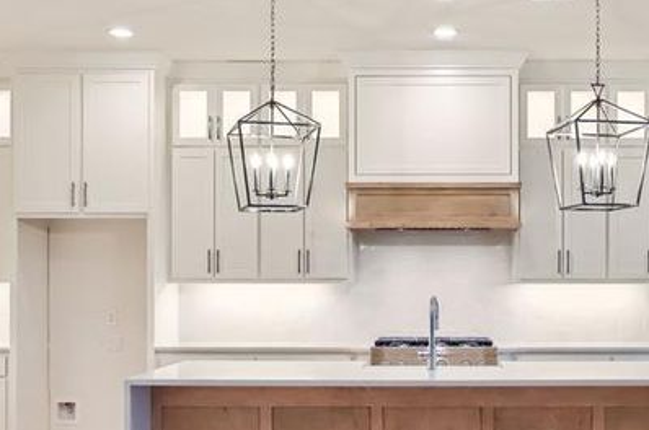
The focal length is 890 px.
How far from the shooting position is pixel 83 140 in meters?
6.20

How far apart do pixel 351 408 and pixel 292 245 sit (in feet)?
7.07

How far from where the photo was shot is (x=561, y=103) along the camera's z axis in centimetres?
611

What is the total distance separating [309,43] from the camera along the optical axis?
583cm

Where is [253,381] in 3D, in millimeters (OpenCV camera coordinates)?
(-308, 744, 3972)

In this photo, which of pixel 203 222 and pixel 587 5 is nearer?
pixel 587 5

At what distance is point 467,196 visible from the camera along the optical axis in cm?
591

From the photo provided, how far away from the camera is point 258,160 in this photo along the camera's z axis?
4.12 m

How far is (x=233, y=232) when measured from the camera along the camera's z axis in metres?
6.18

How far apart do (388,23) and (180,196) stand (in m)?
1.91

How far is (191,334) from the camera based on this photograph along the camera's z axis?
6.59m

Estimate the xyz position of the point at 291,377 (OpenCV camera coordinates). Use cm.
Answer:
(-15, 73, 402)

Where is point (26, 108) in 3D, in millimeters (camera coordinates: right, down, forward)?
(-1955, -696, 6258)

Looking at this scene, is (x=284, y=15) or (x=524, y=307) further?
(x=524, y=307)

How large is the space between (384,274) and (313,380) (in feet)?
8.48

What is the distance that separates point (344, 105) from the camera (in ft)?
20.5

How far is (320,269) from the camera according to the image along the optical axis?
611cm

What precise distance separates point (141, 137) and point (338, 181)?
4.39 feet

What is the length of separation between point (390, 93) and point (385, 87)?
0.05 m

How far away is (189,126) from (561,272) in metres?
2.76
